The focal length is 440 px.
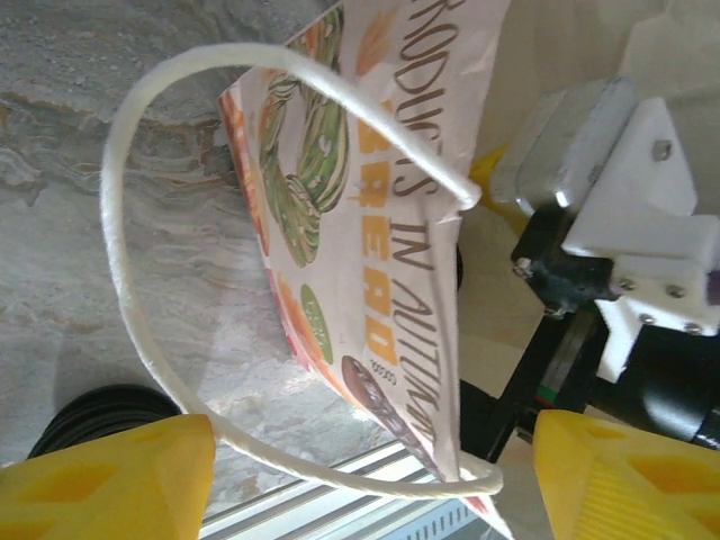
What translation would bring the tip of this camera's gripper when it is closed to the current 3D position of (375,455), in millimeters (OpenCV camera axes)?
(8, 142, 329)

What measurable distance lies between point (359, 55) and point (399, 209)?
0.054 m

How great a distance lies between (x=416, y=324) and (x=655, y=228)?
2.48 inches

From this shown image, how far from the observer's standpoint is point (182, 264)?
0.324 meters

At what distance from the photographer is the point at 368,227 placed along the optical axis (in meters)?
0.142

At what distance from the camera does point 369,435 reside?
417 mm

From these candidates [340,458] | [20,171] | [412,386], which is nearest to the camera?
[412,386]

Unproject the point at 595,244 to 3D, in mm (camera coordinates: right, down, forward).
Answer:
(53, -6, 101)

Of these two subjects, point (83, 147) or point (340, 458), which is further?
point (340, 458)

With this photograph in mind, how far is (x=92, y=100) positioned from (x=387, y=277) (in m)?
0.268

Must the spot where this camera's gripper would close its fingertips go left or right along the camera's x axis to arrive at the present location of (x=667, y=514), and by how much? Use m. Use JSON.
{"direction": "right", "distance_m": 0.036}

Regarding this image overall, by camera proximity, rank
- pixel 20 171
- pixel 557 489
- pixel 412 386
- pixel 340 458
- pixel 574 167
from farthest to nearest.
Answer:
pixel 340 458 > pixel 20 171 > pixel 412 386 > pixel 574 167 > pixel 557 489

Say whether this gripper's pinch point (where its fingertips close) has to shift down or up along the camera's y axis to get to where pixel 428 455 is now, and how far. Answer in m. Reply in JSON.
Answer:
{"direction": "down", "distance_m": 0.024}

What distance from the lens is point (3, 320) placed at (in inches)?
10.78

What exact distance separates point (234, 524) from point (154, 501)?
34.2 cm

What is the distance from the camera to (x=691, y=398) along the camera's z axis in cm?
13.5

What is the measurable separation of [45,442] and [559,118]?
301 millimetres

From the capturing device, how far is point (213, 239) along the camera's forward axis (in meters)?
0.333

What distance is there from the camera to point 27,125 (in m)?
0.272

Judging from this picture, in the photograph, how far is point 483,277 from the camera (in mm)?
280

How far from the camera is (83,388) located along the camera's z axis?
0.298 meters

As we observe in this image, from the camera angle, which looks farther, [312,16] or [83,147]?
[312,16]

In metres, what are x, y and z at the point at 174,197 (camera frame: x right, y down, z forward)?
(-0.138, -0.053, 0.318)

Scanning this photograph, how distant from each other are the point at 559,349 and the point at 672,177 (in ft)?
0.203

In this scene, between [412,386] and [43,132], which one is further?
[43,132]

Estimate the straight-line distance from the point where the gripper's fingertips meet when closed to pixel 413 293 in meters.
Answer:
0.043

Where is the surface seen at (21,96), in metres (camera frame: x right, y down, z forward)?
(-0.213, -0.108, 0.270)
